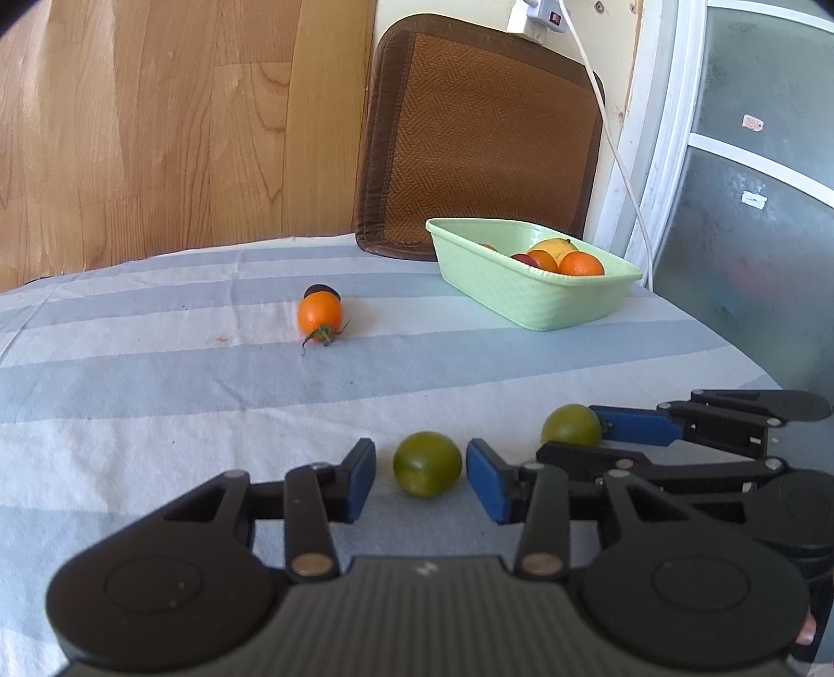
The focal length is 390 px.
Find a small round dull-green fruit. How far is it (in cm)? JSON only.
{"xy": [427, 459], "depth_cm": 14.8}
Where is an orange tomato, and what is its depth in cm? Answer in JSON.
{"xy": [580, 264], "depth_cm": 29.0}
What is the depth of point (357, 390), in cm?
21.0
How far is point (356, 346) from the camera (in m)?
0.248
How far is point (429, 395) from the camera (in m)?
0.216
